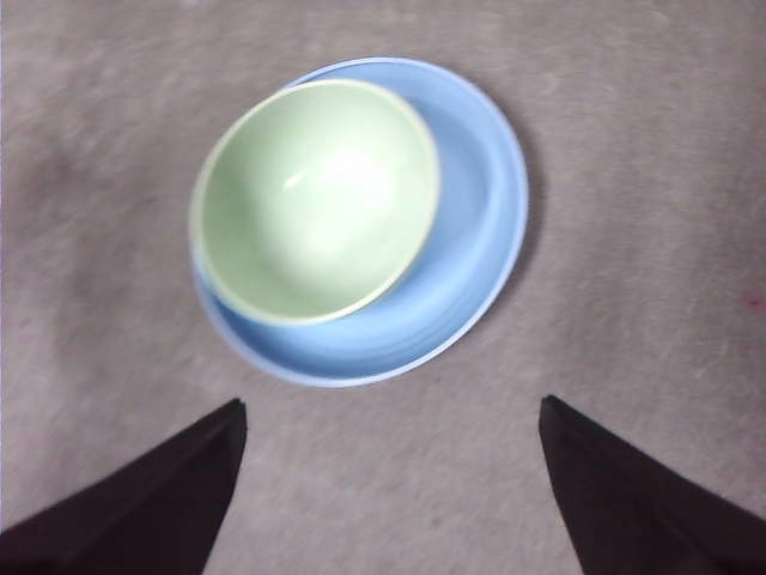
The plate @ (x=480, y=229) lies roughly twenty-one centimetres from the fingertips.
For the fingertips to be even with the bowl @ (x=312, y=198), the arm must advance twenty-five centimetres.
The left-right offset of the bowl @ (x=312, y=198) with respect to the end effector is five centimetres left.
